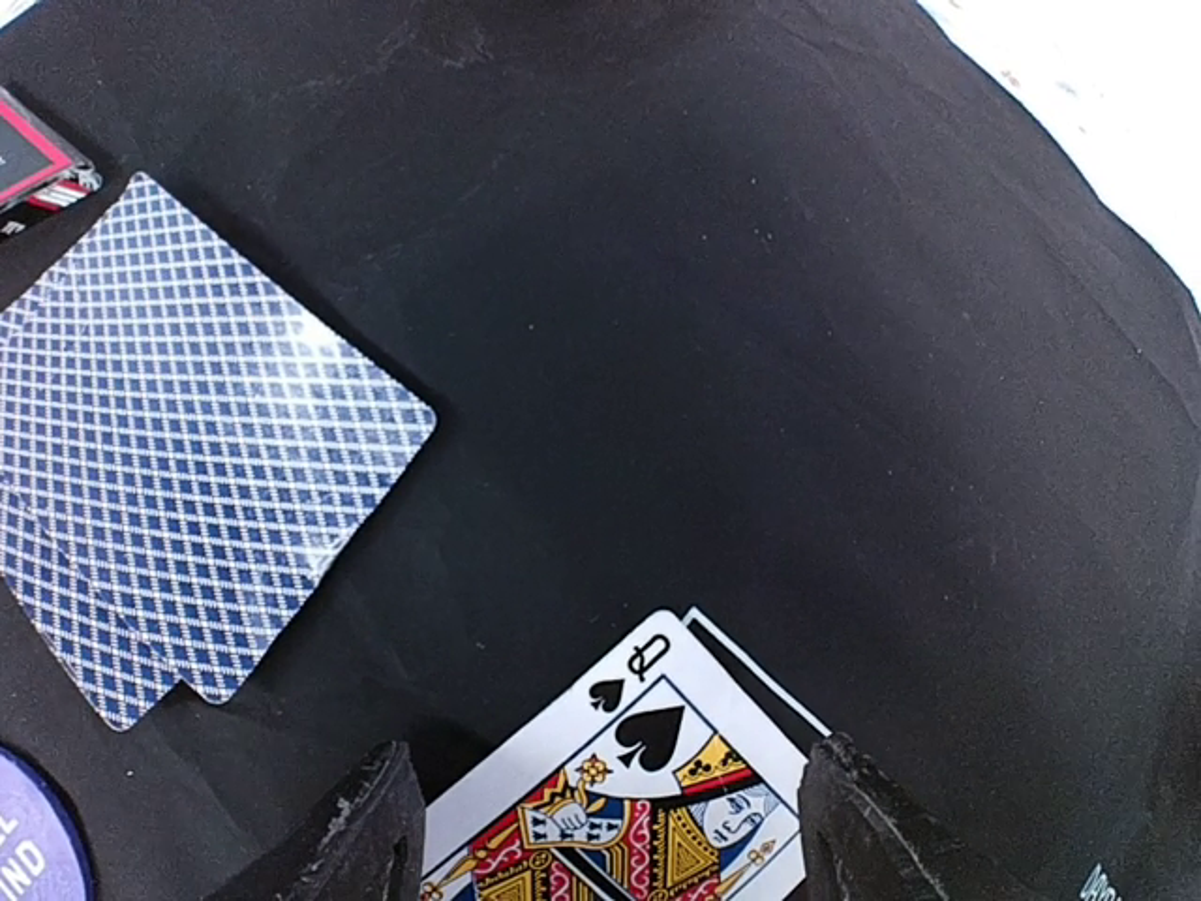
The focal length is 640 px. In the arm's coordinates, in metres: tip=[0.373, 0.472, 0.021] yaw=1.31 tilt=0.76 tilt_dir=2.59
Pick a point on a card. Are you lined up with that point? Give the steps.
Card: at (648, 787)
Going straight down, the gripper lands at: (599, 764)
Gap right in the image ~ 0.009 m
Gap up in the image ~ -0.005 m
Image right, in the arm's axes = (cos(yaw), sin(yaw)) = (cos(1.31), sin(1.31)) = (0.258, 0.966)
Image up, in the arm's axes = (-sin(yaw), cos(yaw)) = (-0.966, 0.258)
Move = gap right * image right + gap up * image up = 0.009 * (0.258, 0.966) + (-0.005) * (-0.966, 0.258) = (0.007, 0.007) m
New position = tip + move = (0.373, 0.472) + (0.007, 0.007) = (0.380, 0.479) m
Length of the move = sqrt(0.007**2 + 0.007**2) = 0.010 m
Lined up (within 0.02 m)? 0.010 < 0.02, so yes
